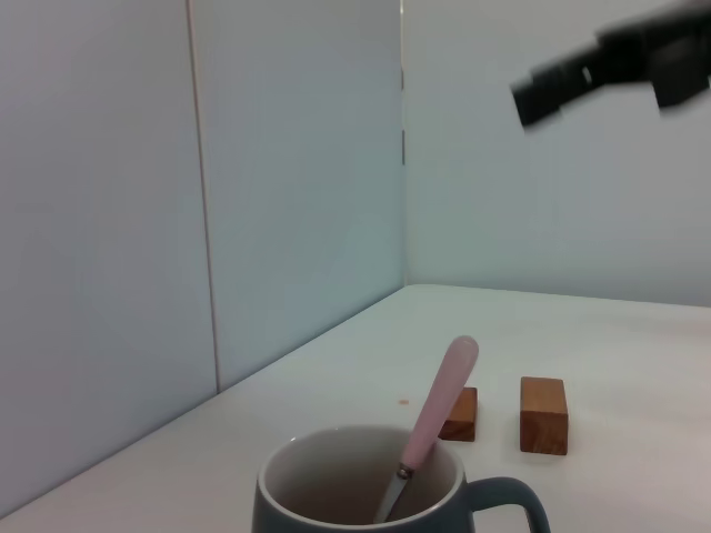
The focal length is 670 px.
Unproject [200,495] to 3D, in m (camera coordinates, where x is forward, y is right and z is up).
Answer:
(0.416, -0.090, -0.139)

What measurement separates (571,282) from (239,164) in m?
0.464

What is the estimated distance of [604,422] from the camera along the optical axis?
0.486 metres

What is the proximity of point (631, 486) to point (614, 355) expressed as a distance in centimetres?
22.9

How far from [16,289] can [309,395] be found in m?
0.247

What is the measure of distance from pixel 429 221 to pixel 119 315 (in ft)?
1.687

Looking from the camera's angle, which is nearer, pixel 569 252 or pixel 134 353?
pixel 134 353

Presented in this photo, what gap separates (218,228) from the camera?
1.814ft

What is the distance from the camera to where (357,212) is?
775mm

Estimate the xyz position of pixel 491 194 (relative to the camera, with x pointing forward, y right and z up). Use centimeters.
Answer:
(85.4, 18.1, 9.4)

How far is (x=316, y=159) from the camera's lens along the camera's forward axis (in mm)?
681

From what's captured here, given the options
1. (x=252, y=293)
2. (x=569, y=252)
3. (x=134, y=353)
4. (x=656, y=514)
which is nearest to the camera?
(x=656, y=514)

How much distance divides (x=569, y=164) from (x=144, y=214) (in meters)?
0.528

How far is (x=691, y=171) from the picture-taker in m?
0.754

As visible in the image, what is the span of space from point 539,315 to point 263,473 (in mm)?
545

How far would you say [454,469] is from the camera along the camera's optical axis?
0.827 feet

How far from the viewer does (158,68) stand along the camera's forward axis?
48.0 cm

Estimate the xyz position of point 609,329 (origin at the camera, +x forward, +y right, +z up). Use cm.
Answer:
(68.9, 26.4, -6.1)

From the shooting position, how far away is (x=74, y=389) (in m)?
0.439

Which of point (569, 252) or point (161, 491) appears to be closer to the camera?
point (161, 491)

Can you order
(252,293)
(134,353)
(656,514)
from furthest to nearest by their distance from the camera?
1. (252,293)
2. (134,353)
3. (656,514)

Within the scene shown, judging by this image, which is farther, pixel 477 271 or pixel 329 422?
pixel 477 271

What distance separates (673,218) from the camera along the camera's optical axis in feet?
2.535
